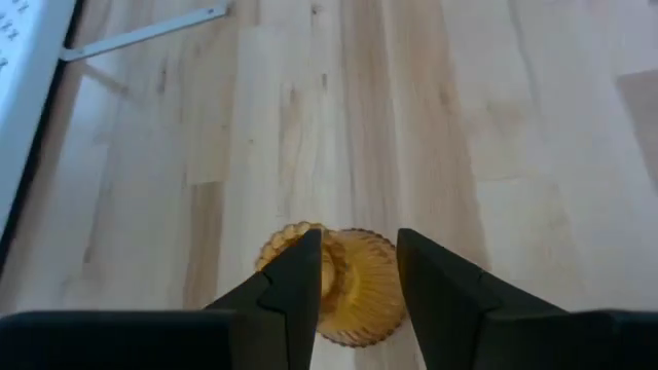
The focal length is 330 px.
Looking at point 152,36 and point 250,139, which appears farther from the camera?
point 152,36

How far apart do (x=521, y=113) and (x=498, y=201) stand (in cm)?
6.2

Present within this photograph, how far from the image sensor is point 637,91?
0.20 meters

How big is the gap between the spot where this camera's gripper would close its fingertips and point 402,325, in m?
0.11

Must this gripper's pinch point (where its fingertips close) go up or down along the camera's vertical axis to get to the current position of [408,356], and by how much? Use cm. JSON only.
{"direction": "down", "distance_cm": 7.5}

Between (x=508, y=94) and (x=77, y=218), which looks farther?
(x=77, y=218)

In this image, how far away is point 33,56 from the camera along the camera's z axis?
0.15 m

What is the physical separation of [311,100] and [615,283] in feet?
0.74

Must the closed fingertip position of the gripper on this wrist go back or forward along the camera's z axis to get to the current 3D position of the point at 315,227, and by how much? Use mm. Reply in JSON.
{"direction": "forward", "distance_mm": 120}

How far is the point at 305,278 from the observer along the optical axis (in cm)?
7.4

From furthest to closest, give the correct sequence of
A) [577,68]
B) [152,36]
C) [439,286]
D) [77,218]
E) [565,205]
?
[152,36] > [77,218] > [577,68] > [565,205] > [439,286]

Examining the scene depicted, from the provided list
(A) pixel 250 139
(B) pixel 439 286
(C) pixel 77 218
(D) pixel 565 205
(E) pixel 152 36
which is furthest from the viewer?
(E) pixel 152 36

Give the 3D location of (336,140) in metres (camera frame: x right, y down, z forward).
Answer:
(0.004, -0.036, 0.248)

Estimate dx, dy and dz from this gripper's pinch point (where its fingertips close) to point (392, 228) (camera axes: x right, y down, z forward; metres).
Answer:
(0.029, 0.006, 0.104)

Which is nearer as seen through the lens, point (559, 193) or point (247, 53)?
point (559, 193)

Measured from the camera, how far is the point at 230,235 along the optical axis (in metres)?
0.25

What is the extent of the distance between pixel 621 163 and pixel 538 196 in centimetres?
4.7

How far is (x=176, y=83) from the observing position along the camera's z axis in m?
0.32

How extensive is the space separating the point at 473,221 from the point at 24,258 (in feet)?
1.27

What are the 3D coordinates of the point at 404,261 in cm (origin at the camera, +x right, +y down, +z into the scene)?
(2.1, 2.1, 9.7)

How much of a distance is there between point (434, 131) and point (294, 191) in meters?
0.11

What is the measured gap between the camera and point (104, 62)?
37.3 centimetres

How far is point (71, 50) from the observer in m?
0.40

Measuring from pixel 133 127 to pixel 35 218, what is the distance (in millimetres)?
129

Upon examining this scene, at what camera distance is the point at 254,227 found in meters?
0.24

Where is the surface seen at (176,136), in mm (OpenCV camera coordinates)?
(-140, -48, 300)

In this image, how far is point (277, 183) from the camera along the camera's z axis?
25.1cm
